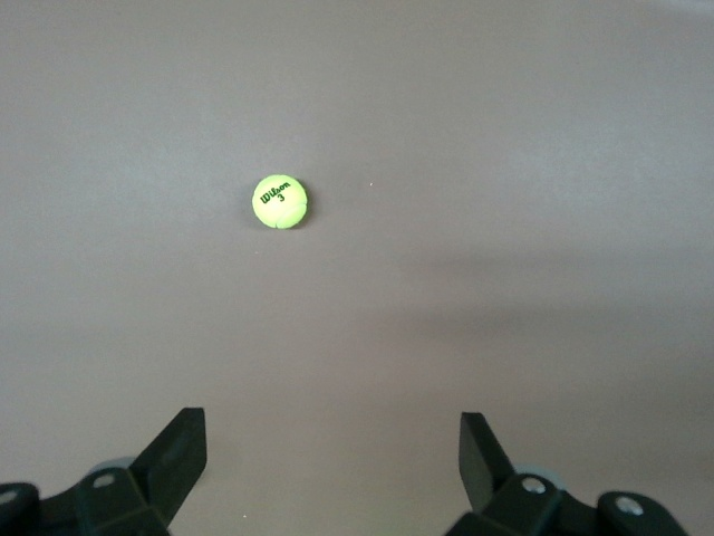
1. Determine how far the end effector tips are from the ball. Measure in m. Round it. Leave out the unit.
0.41
